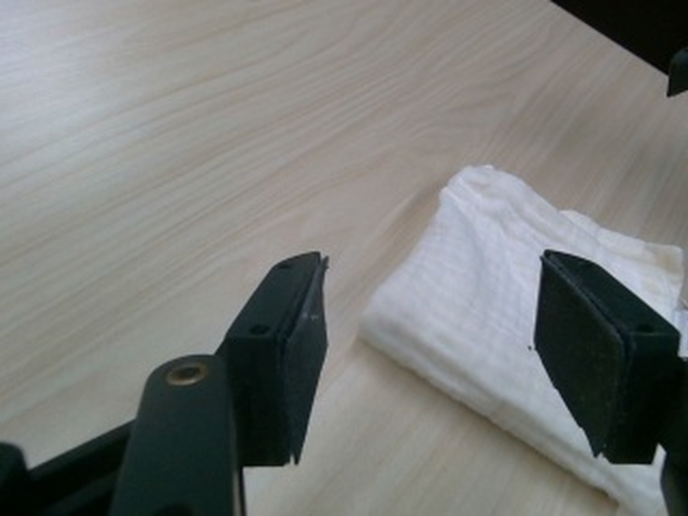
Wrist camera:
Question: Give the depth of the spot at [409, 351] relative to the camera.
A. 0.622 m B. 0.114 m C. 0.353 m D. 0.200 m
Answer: D

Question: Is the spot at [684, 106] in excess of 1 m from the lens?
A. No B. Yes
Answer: A

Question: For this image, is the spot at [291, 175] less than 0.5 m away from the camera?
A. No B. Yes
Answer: B

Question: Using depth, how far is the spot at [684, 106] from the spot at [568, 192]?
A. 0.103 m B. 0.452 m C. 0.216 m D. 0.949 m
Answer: C

